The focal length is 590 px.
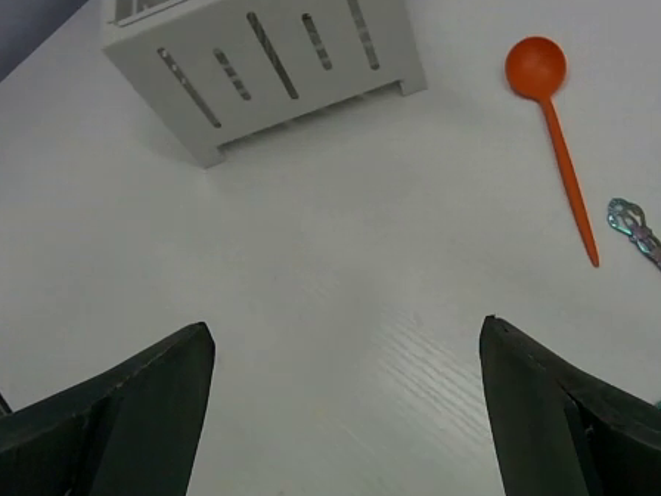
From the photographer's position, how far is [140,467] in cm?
10.2

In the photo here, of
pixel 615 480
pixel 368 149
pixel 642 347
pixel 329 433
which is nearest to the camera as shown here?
pixel 615 480

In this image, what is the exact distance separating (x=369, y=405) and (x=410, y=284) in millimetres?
80

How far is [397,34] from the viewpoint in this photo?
394mm

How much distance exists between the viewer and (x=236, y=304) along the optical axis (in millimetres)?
403

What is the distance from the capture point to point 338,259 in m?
0.393

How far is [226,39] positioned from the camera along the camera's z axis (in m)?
0.377

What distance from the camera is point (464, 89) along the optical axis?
0.428 m

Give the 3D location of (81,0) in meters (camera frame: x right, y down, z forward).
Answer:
(-0.279, -0.278, 0.673)

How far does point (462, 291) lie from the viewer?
1.161 feet

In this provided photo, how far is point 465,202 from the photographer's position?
382 mm

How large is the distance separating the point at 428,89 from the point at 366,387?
0.229 metres

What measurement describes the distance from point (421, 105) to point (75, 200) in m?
0.298

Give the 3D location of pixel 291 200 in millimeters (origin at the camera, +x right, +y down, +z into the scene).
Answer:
(-28, -35, 430)

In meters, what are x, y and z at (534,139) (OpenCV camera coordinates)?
(0.139, -0.074, 0.388)

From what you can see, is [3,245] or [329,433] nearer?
[329,433]

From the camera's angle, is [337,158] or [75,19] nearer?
[337,158]

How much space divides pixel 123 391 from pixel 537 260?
29.7 cm

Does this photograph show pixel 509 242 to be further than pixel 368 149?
No

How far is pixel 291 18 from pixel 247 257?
0.162 meters

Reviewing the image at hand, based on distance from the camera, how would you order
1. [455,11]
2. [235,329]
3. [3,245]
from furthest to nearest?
[3,245]
[455,11]
[235,329]

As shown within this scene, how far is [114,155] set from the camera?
0.515 meters

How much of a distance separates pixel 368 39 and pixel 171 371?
327 mm
